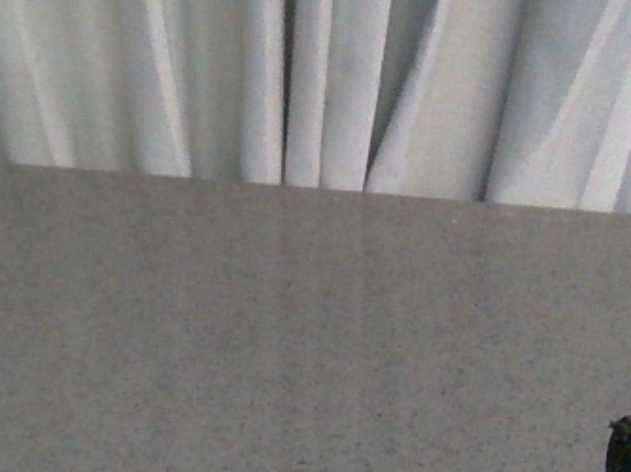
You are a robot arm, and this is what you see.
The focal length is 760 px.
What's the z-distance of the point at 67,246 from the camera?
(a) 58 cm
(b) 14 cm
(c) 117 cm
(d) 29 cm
(a) 58 cm
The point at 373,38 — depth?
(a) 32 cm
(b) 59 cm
(b) 59 cm
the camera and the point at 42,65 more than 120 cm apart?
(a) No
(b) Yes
(a) No
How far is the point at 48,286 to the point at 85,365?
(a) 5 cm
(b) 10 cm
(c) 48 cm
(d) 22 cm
(b) 10 cm
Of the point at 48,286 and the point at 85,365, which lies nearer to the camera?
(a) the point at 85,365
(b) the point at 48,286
(a) the point at 85,365
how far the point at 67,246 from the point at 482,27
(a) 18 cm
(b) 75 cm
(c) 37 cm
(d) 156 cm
(c) 37 cm
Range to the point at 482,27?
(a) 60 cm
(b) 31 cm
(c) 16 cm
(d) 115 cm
(a) 60 cm
